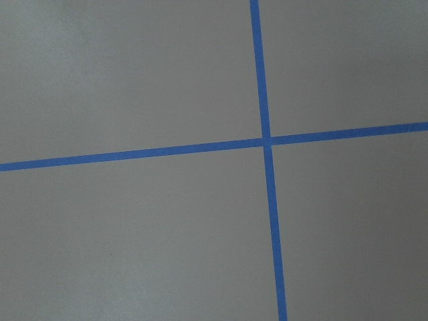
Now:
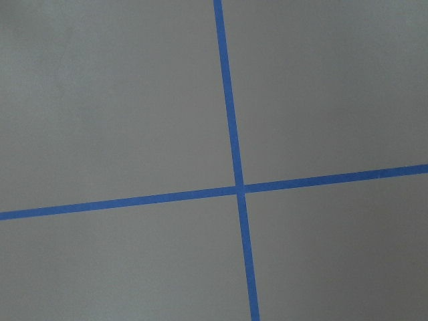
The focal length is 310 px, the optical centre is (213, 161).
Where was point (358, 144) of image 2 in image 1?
[390, 97]
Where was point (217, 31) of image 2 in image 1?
out of view
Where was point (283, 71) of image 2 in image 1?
[315, 19]
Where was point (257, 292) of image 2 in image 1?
[281, 244]
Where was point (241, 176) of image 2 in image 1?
[269, 128]
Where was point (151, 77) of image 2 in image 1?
[178, 24]
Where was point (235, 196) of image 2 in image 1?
[261, 148]
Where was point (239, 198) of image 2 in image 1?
[266, 150]
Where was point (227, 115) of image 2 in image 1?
[256, 65]
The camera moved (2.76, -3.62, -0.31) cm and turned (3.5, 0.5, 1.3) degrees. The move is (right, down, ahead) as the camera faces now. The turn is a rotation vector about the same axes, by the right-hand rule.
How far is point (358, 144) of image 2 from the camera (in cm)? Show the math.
In image 1: (390, 97)
Lens distortion: small
Corrected for the turn = (390, 97) rotated by (-3.5, -0.5, -1.3) degrees = (383, 113)
Disparity in y = 113 - 144 = -31 px
Pixels from centre = 113 - 161 = -48 px
Depth = (focal length * move down - pixels from centre * move ahead) / disparity = (310 * (-3.62) - (-48) * (-0.31)) / (-31) = (-1122.2 - 14.88) / (-31) = -1137.08 / (-31) = 36.7 cm
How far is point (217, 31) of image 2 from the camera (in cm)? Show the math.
In image 1: out of view, so can't triangulate
Estimated depth: about 37.9 cm
